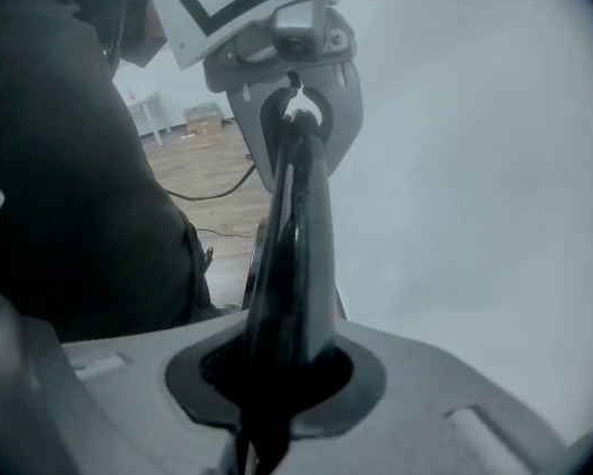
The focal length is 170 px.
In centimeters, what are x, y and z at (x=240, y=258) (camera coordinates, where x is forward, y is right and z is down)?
(129.3, -44.8, 16.9)

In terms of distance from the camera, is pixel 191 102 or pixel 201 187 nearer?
pixel 201 187

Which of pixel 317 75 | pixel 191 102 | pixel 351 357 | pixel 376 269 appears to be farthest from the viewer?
pixel 191 102

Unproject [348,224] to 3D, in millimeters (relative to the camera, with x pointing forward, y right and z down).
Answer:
(760, 238, -57)

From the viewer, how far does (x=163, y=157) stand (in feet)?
6.527

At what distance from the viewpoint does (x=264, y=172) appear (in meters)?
0.140

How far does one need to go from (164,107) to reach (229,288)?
351.1 centimetres

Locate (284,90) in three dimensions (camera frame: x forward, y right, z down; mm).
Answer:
(98, -6, -107)

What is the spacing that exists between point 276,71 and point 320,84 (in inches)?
1.22

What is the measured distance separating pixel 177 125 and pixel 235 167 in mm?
2158

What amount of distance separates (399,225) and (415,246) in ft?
0.258

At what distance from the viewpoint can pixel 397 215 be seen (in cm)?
46.7

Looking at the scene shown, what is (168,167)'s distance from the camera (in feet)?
6.132

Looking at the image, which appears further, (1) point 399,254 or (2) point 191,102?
(2) point 191,102

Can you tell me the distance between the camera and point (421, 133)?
31.3cm

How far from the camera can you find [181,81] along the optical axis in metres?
1.847

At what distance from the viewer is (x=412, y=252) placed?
0.426m

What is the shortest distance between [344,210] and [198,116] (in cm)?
320.0

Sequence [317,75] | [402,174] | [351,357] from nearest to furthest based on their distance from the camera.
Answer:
[351,357]
[317,75]
[402,174]

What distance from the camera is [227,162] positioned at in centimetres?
196.8

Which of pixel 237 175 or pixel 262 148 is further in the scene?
pixel 237 175

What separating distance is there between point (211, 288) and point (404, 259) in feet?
4.108

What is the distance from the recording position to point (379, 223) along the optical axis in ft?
1.822
